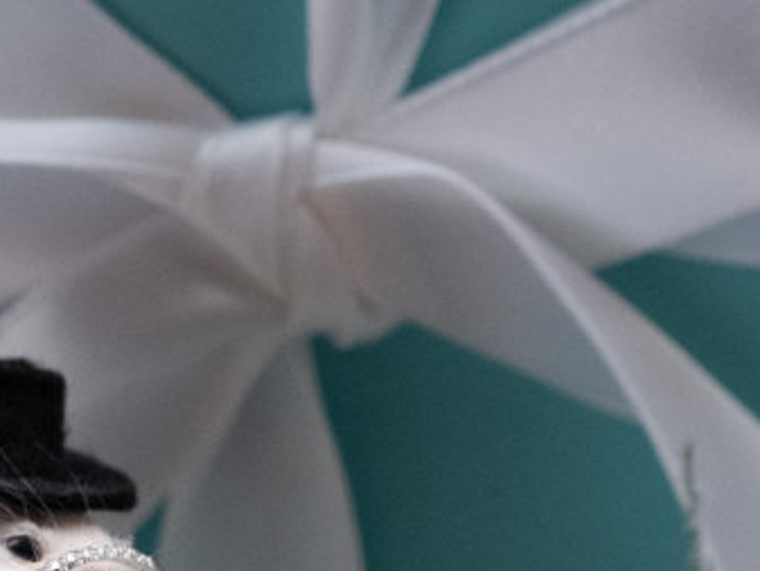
Operator: What's the biggest dimension of the ribbon knot? Report lengths in centimeters.
Robot: Around 2.1 centimeters.
Operator: Camera distance of the ribbon knot? Report lengths in centimeters.
Robot: Around 34.2 centimeters.
